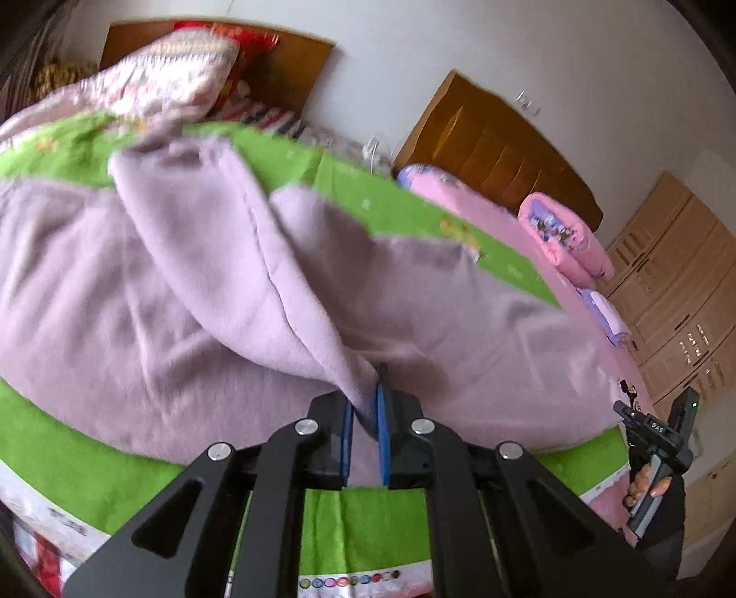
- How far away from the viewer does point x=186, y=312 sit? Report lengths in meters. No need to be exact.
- About 0.15 m.
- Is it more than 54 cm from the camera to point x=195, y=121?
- Yes
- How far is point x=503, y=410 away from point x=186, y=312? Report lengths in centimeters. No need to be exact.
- Looks like 26 cm.
